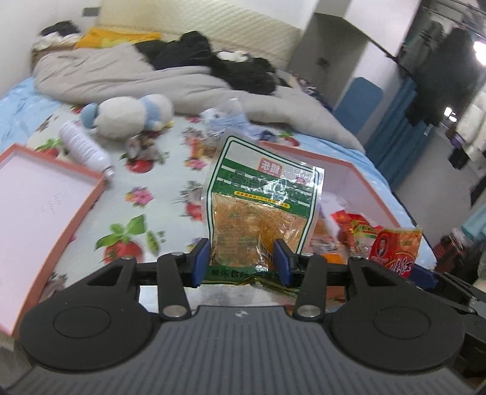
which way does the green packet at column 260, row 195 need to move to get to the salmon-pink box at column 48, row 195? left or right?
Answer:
Left
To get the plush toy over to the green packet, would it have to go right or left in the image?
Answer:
Right
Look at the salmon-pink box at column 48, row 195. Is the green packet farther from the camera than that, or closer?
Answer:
Closer
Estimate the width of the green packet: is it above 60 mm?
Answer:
Yes
